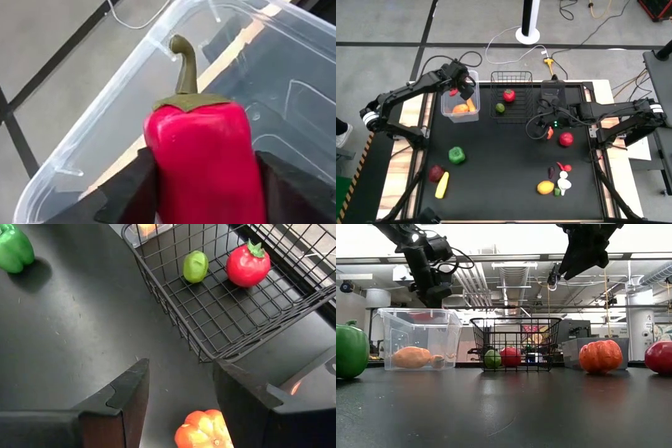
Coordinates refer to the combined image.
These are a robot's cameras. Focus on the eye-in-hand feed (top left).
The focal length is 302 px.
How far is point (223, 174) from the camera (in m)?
0.090
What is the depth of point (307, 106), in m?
0.210
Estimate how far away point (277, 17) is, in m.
0.141
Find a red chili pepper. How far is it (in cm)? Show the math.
Location: (200, 172)
Opposite edges: (157, 169), (252, 149)
Size in pixels = sqrt((252 - 157)^2 + (169 - 149)^2) = 97 px
True size: about 3.0 cm
Depth = focal length * true size / size in pixels = 302 * 3.0 / 97 = 9.3 cm
